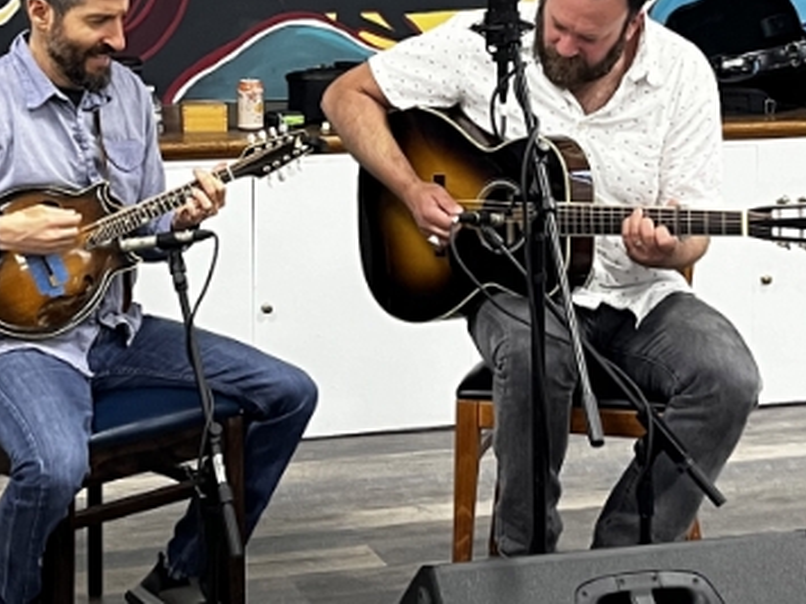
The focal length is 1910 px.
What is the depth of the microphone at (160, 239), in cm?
284.2
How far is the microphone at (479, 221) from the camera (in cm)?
290.4
